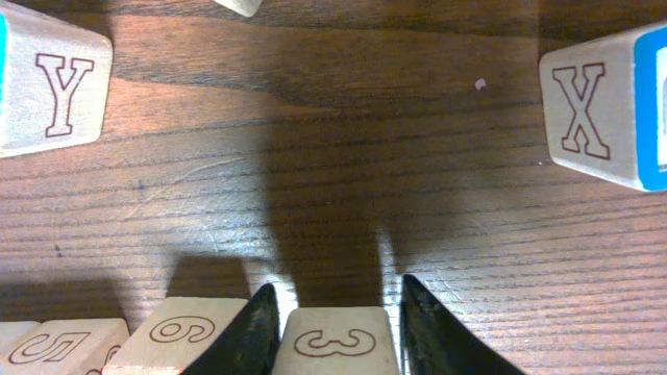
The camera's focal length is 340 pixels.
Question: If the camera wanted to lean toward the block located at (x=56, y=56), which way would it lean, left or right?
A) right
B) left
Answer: B)

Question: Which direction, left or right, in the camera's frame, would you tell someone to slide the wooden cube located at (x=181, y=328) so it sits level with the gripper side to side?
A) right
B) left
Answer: A)

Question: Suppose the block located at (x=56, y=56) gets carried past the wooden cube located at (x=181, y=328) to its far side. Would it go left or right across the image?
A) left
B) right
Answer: B)

